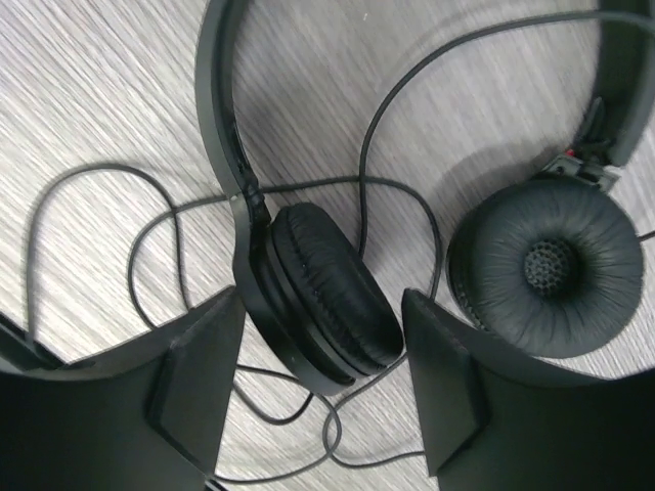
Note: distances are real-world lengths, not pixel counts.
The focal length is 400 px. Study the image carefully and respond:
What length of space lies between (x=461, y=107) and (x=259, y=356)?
149 mm

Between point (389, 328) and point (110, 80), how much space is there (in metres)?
0.136

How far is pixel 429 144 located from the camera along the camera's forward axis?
0.165 metres

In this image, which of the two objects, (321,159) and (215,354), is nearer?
(215,354)

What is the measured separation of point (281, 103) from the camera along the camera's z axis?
0.155m

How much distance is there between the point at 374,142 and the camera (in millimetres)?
163

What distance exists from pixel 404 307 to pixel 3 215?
169 mm

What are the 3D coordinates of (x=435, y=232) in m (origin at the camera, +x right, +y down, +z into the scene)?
(0.048, -0.006, 0.180)

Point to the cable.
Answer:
(365,143)

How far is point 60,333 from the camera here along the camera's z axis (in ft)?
0.627

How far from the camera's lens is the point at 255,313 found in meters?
0.123

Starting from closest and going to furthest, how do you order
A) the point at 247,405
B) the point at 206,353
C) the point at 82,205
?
1. the point at 206,353
2. the point at 82,205
3. the point at 247,405

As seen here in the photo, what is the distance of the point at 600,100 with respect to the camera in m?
0.157

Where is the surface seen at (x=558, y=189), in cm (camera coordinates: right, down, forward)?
(8.3, -2.0, 14.4)

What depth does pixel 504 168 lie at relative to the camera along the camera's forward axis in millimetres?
171

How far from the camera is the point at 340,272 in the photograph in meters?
0.125

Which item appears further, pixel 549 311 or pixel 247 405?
pixel 247 405

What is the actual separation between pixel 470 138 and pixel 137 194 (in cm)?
14.0
